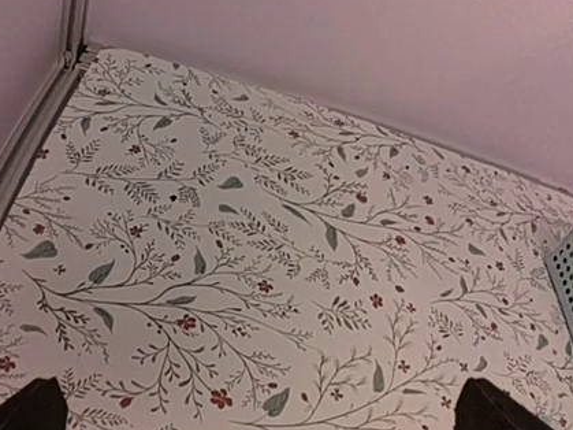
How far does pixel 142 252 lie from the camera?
43.3 cm

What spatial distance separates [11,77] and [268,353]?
15.73 inches

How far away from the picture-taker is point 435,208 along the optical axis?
64.1 cm

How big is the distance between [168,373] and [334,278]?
20.8 cm

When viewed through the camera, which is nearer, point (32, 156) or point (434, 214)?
point (32, 156)

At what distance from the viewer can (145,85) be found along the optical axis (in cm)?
58.5

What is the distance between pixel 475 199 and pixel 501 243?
8.5 cm

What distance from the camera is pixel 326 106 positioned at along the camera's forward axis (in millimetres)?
705

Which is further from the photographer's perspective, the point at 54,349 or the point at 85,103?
the point at 85,103

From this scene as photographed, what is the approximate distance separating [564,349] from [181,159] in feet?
1.874

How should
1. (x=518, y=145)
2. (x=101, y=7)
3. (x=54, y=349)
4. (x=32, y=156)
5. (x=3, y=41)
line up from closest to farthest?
(x=54, y=349), (x=3, y=41), (x=32, y=156), (x=101, y=7), (x=518, y=145)

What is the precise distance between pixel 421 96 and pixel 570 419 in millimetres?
525

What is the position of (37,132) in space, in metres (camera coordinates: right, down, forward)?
(-0.287, -0.092, 0.479)

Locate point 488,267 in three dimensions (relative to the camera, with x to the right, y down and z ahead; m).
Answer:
(0.281, 0.076, 0.606)

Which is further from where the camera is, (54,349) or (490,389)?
(54,349)

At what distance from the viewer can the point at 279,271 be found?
0.480 meters

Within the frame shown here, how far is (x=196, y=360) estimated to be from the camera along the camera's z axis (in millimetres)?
387

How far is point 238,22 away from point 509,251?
1.695 feet

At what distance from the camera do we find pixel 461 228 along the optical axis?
25.07 inches

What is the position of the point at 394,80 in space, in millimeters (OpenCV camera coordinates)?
(169, -205, 687)

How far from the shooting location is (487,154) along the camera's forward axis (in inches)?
31.52

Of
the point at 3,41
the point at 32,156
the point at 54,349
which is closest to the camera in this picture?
the point at 54,349

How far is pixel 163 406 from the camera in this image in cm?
35.1
